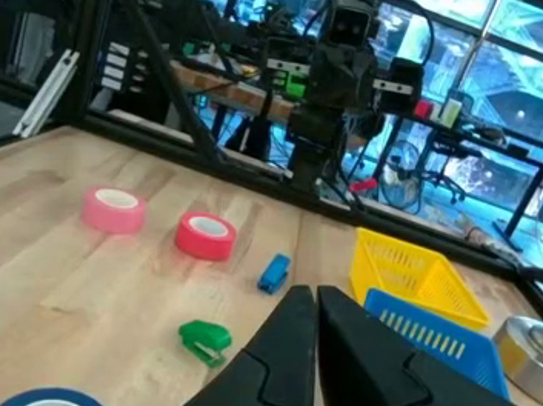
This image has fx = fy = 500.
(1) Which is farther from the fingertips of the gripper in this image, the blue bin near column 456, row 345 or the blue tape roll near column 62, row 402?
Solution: blue bin
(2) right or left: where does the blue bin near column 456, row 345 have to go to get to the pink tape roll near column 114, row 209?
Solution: left
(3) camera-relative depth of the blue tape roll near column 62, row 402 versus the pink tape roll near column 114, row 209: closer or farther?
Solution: closer
